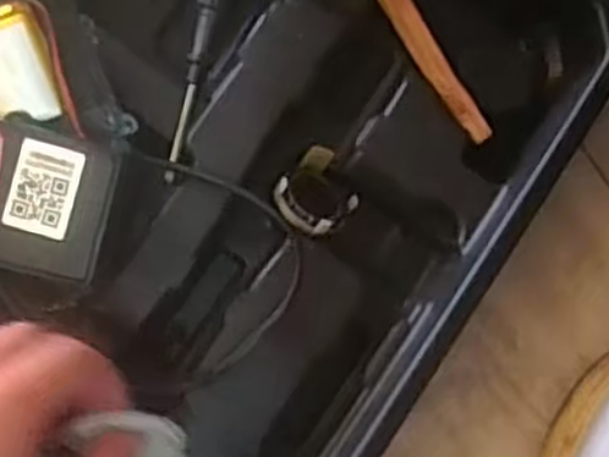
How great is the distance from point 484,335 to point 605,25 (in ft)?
0.504

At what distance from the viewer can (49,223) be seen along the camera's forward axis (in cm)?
36.8

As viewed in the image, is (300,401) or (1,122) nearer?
(1,122)

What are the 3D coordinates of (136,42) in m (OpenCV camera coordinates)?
(-0.078, -0.086, 0.429)

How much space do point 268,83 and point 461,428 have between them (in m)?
0.184

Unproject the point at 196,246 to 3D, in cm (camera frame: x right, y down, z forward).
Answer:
(-4.6, 0.8, 40.1)

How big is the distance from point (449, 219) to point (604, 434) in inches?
4.59

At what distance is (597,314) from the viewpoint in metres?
0.454

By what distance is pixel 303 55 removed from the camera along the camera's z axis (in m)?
0.408

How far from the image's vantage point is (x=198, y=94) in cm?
41.0

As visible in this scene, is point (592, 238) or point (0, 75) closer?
point (0, 75)

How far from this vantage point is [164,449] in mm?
384

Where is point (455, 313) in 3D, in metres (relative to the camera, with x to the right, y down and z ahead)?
(0.064, 0.036, 0.395)

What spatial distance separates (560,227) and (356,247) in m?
0.103

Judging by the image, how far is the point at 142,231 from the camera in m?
0.397

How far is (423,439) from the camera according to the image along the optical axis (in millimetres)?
440

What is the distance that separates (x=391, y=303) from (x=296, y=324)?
0.166 ft

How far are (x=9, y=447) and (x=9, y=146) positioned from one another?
125 millimetres

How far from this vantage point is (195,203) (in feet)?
1.312

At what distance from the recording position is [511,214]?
40.3 centimetres
